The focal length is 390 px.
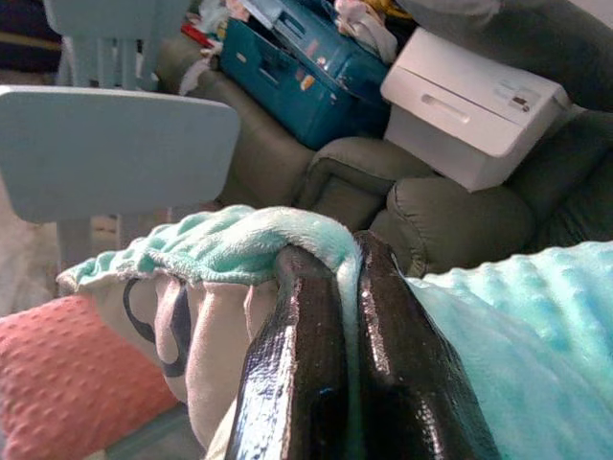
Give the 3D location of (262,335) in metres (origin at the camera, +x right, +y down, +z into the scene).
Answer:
(-0.008, 0.018, 0.068)

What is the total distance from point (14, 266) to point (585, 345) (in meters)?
1.228

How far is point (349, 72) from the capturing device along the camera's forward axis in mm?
1018

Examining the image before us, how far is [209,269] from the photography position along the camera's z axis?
0.384 ft

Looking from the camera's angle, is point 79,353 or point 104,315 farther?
point 79,353

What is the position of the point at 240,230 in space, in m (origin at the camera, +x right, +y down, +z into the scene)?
(-0.020, 0.000, 0.115)

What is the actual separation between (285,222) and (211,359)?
50mm

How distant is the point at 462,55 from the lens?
37.71 inches

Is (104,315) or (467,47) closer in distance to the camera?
(104,315)

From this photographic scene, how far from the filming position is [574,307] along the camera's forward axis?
0.503ft

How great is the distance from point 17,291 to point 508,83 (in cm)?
130.4

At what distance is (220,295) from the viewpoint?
114 mm

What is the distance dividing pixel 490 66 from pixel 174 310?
3.343 ft

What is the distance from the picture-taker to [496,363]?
100 millimetres

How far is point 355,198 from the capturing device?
101.7cm

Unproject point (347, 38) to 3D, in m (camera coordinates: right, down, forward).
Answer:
(0.111, -0.549, 1.110)

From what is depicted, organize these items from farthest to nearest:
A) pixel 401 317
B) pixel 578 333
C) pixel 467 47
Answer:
1. pixel 467 47
2. pixel 578 333
3. pixel 401 317

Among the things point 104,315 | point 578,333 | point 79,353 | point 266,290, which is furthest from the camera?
point 79,353

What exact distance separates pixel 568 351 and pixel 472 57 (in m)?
0.987

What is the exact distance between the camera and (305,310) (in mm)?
68

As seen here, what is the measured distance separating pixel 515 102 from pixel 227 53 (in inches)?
36.73

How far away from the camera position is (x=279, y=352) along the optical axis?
0.062 meters

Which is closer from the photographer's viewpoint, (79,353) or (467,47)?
(79,353)
